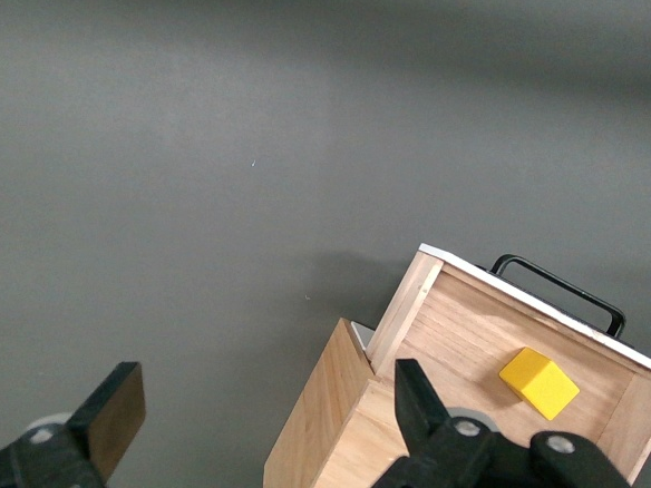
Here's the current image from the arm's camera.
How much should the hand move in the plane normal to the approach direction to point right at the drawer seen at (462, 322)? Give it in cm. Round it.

20 cm to the right, 8 cm down.

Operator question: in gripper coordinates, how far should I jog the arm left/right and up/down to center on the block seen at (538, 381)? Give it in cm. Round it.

28 cm to the right, 14 cm down.

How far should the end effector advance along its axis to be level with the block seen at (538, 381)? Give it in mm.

300 mm.

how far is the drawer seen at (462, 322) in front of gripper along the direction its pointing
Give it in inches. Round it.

13 in.

